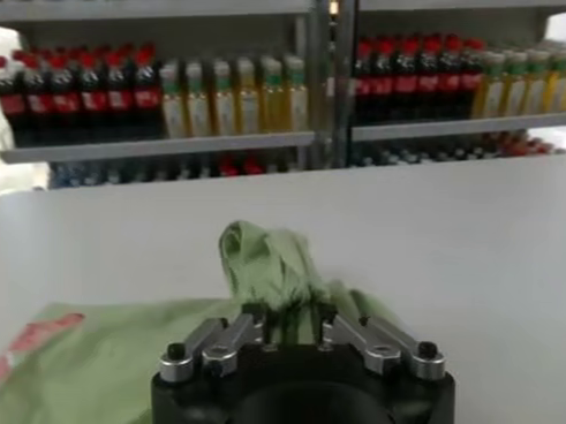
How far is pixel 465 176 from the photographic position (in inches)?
23.85

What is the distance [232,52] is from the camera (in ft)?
4.291

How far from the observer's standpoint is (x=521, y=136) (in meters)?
1.478

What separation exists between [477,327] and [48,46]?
56.73 inches

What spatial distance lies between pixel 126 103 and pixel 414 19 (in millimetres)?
1044

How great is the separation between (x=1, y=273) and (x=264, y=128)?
85.2 cm

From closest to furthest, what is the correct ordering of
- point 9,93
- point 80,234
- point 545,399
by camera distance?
1. point 545,399
2. point 80,234
3. point 9,93

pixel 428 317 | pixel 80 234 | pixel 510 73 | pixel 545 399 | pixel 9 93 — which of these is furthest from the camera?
pixel 510 73

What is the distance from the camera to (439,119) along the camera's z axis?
1.218 metres

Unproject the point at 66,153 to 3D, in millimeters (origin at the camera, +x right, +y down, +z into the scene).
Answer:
(-610, -163, 1040)

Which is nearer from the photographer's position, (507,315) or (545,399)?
(545,399)

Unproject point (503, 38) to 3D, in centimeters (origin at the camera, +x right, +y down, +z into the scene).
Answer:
(84.6, -66.6, 150.1)

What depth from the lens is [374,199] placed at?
537mm

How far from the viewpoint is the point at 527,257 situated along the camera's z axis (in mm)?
412

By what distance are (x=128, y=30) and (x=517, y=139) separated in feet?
4.667

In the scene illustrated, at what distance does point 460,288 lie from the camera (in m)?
0.363

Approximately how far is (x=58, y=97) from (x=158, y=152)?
0.294m

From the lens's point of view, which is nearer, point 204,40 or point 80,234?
point 80,234

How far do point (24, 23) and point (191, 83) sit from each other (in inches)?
23.75

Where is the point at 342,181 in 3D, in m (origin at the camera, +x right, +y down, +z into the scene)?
(0.092, -0.047, 0.596)

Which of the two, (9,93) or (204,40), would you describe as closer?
(9,93)

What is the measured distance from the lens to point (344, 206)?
1.703 ft

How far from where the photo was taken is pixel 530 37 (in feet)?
4.993
